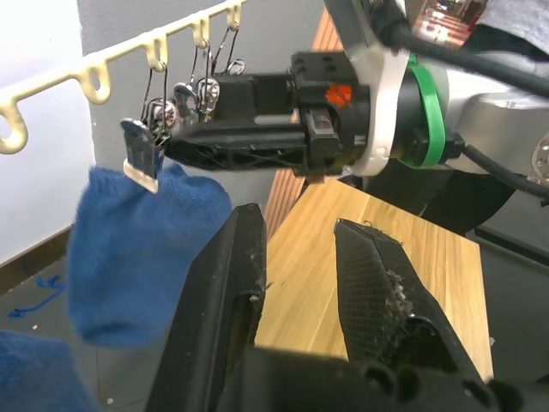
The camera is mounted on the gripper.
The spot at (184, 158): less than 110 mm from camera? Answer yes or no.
no

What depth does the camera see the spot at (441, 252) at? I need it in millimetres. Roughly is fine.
511 mm

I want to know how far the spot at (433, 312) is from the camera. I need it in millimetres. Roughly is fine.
63 mm

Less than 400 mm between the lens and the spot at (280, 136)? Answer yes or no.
yes

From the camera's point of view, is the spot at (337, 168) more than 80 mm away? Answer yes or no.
yes

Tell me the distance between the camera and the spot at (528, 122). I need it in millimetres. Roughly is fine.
159 mm

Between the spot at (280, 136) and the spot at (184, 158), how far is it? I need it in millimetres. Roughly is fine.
43 mm

